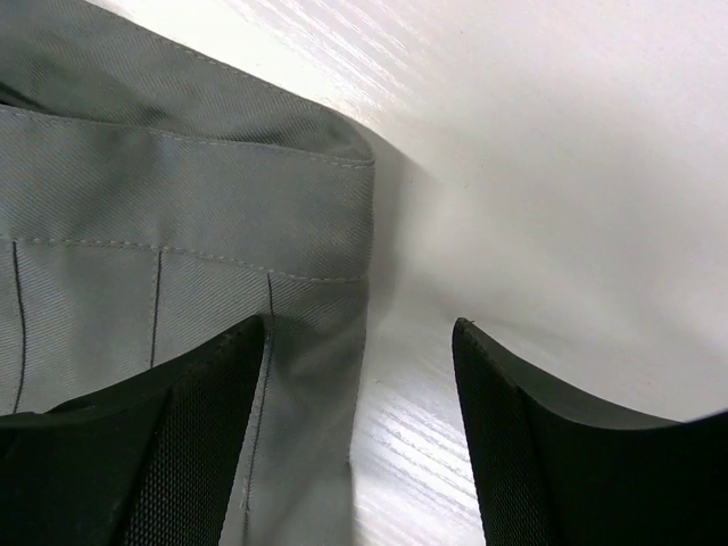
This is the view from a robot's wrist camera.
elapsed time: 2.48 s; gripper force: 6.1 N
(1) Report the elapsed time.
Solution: 2.48 s
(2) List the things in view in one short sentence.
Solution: A grey stitched fabric item, a white surface and two black gripper fingers are in view.
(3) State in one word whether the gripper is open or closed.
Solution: Open
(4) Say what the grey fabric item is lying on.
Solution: a white surface
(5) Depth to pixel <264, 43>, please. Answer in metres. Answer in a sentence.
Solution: I'd say 0.143 m.
